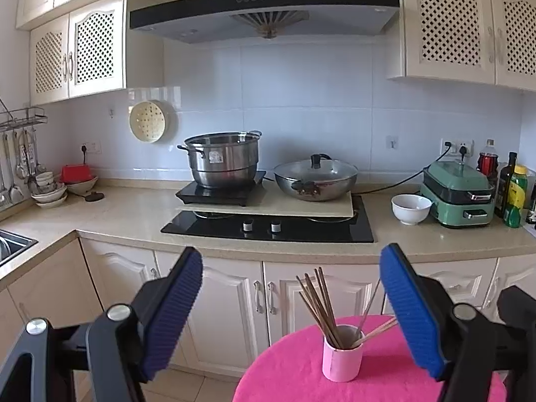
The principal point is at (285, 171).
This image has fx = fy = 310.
How many mm is the pink cup from the camera along each axis? The axes are x right, y down, z forward; give signed x, y, z.
Answer:
[101, 367, 514]
What is the position of the green cooker in mm, measured from the camera along the axes x right, y down, z forward?
Answer:
[597, 91, 968]
